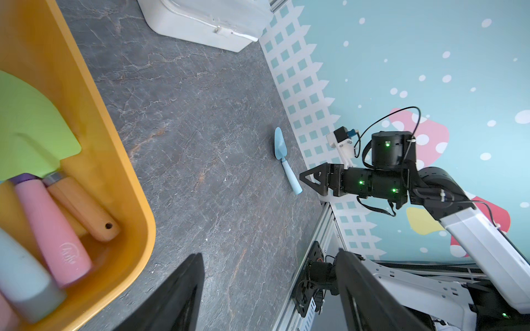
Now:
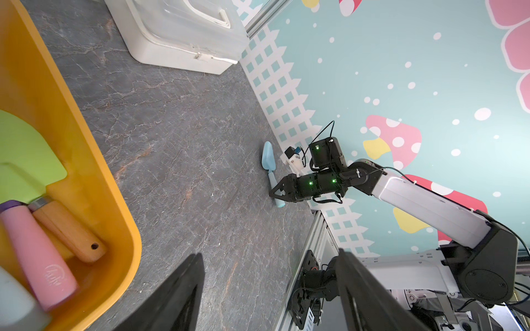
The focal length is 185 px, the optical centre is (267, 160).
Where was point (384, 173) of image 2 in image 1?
moved
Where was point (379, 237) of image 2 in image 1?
[388, 235]
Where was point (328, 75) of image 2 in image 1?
[353, 61]
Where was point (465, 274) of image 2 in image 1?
moved
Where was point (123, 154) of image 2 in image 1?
[138, 132]
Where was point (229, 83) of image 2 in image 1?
[247, 63]
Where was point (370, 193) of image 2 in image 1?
moved
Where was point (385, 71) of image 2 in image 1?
[417, 61]
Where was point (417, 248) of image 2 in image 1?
[427, 250]
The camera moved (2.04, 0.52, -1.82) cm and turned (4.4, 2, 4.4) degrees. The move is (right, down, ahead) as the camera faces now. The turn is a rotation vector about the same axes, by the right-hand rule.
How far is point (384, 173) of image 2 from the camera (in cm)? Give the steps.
Same point in image 1: it moved, so can't triangulate
Estimated depth ≈ 39.1 cm
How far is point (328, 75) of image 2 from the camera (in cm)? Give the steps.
Same point in image 1: (353, 61)
Lens distortion: small, but non-square pixels can throw off triangulation
Estimated depth ≈ 64.4 cm
